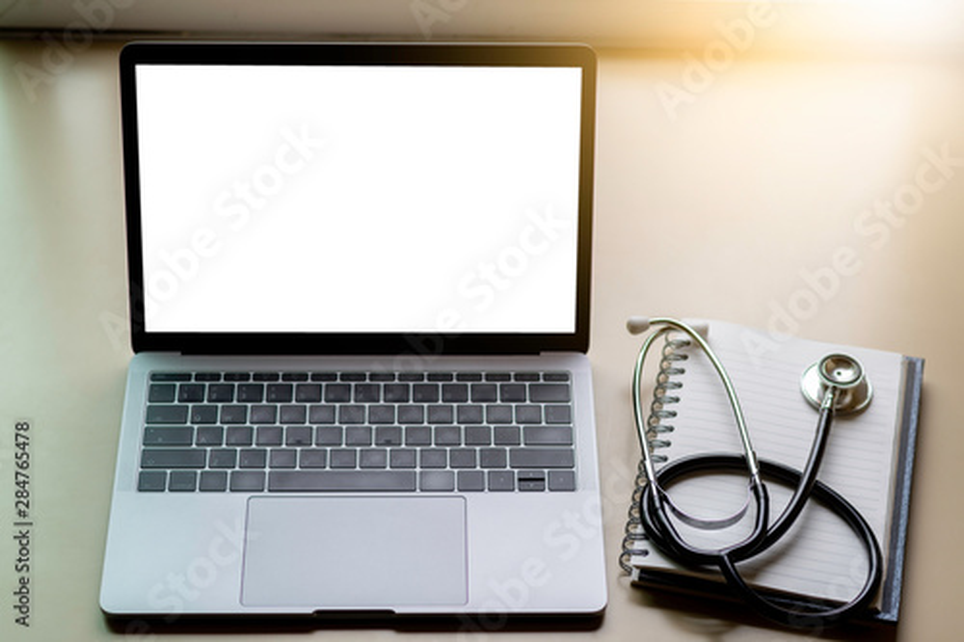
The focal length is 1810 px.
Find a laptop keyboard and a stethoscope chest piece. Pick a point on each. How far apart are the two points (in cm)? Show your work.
Laptop keyboard: at (357, 430), depth ≈ 115.1 cm
Stethoscope chest piece: at (839, 380), depth ≈ 115.2 cm
Offset across the image ≈ 30.9 cm
Depth offset = 115.2 - 115.1 = 0.1 cm
Total distance = sqrt(offset across the image^2 + depth offset^2) = sqrt(30.9^2 + 0.1^2) = 30.9 cm
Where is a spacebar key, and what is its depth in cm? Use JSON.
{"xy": [342, 481], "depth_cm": 112.9}
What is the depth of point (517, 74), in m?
1.154
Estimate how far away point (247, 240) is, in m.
1.173
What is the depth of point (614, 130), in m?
1.370
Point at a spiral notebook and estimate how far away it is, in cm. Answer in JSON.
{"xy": [787, 442], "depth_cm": 114.6}
